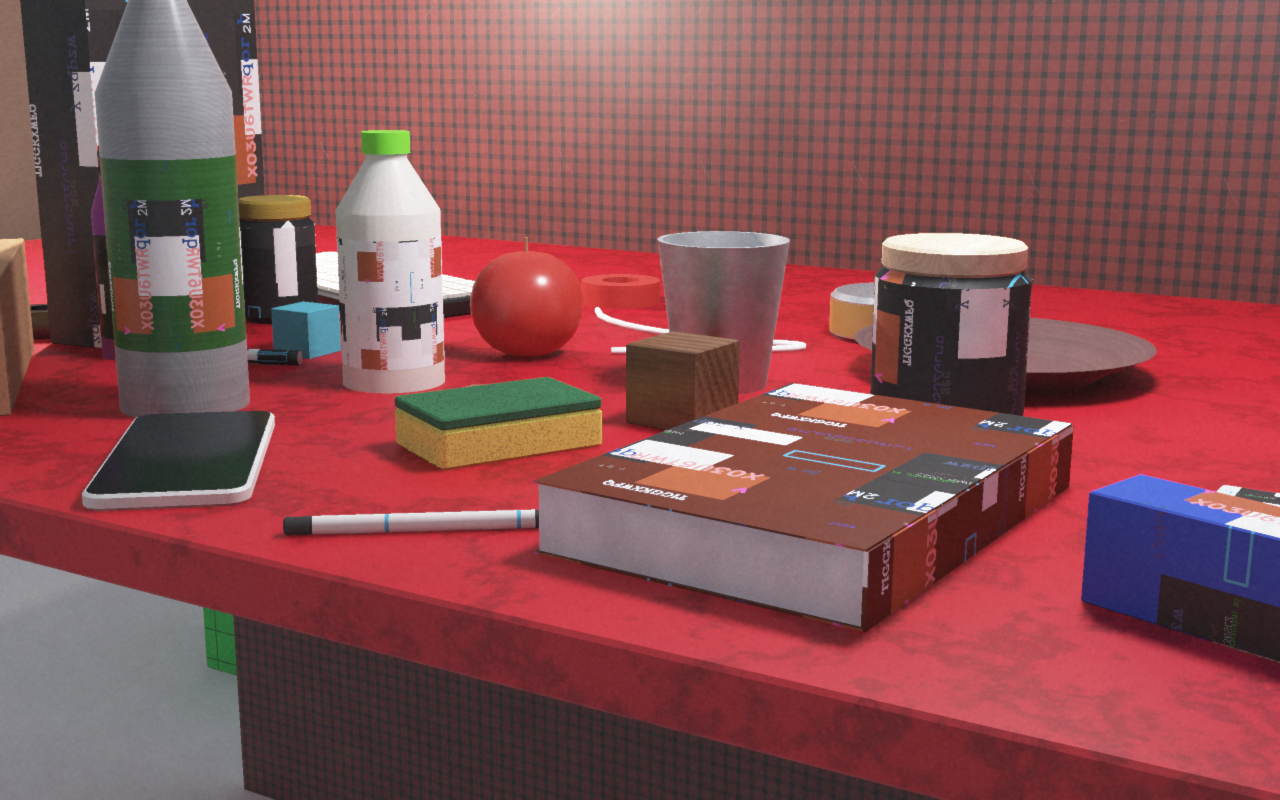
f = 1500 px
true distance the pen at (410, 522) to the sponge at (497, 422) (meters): 0.12
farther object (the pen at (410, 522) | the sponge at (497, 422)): sponge
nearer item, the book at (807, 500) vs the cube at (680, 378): book
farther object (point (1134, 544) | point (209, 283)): point (209, 283)
